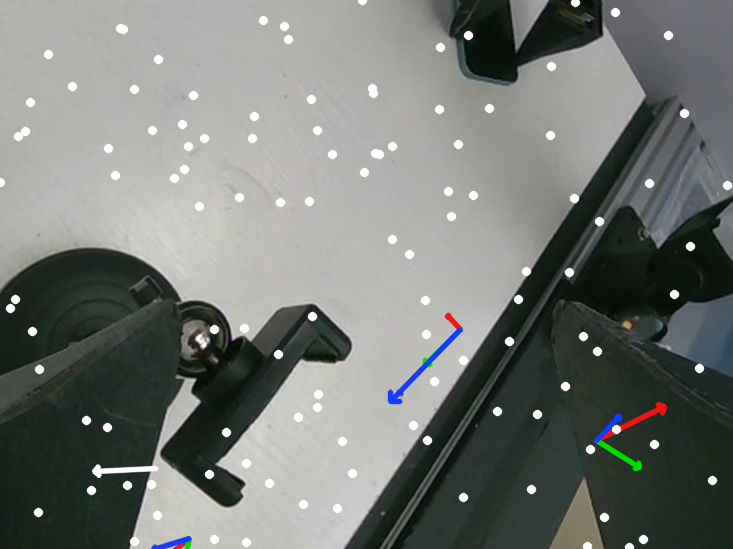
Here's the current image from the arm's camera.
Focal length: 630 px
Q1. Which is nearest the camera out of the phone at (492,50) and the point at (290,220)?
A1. The point at (290,220)

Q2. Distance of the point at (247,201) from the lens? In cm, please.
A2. About 42.8cm

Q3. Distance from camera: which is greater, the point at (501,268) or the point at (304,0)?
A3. The point at (501,268)

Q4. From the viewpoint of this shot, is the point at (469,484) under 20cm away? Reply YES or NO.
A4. NO

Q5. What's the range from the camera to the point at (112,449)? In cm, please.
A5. About 11.5cm

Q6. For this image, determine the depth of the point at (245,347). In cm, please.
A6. About 22.5cm

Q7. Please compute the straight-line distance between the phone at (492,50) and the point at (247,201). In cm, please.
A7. About 29.8cm

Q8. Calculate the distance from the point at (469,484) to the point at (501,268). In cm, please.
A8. About 18.6cm

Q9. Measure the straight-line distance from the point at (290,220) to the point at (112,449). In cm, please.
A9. About 33.8cm

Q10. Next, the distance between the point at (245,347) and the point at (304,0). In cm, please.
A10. About 34.6cm

